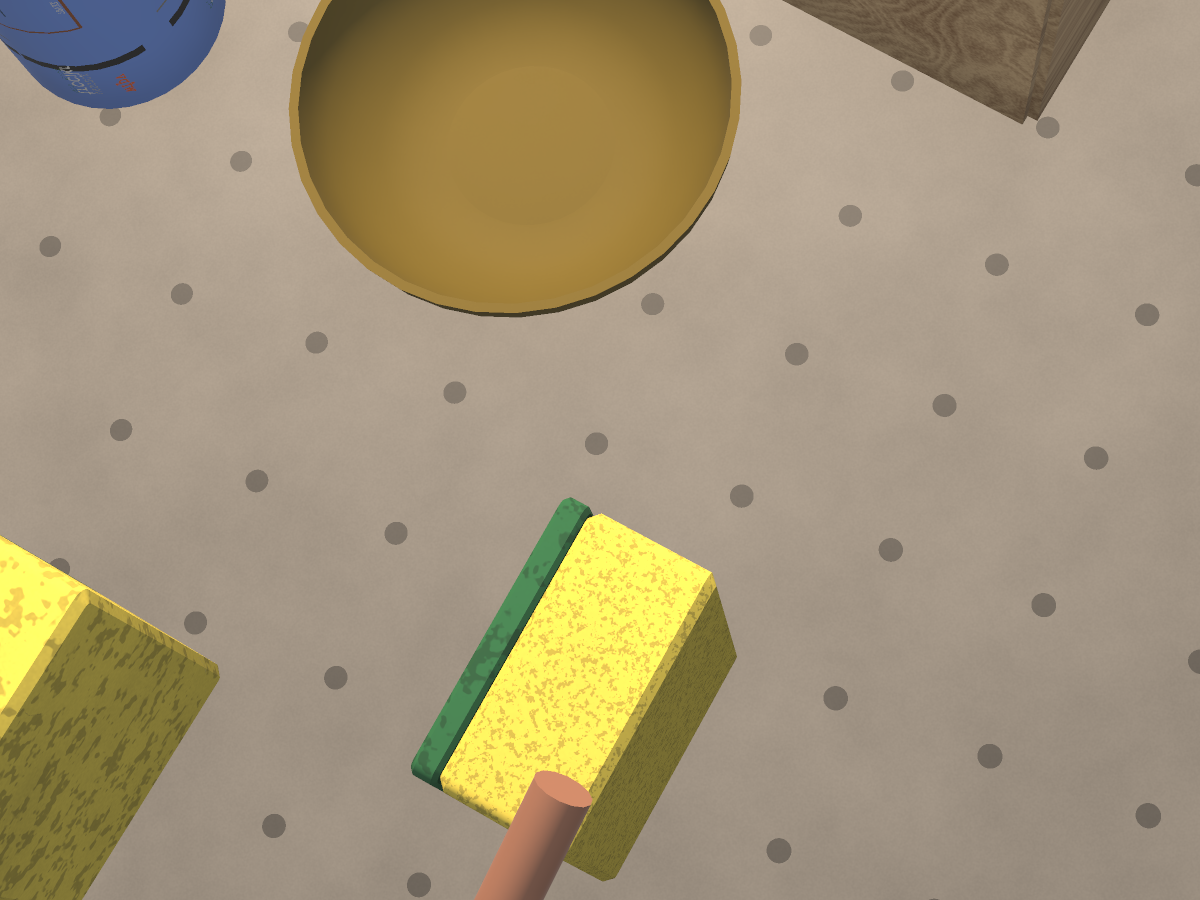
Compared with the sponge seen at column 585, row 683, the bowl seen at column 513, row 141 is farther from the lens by 30.5 centimeters.
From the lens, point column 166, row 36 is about 72.2 centimeters away.
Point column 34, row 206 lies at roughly 75.1 centimeters from the camera.
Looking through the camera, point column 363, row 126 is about 72.8 centimeters away.
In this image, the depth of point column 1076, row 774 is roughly 67.1 centimeters.
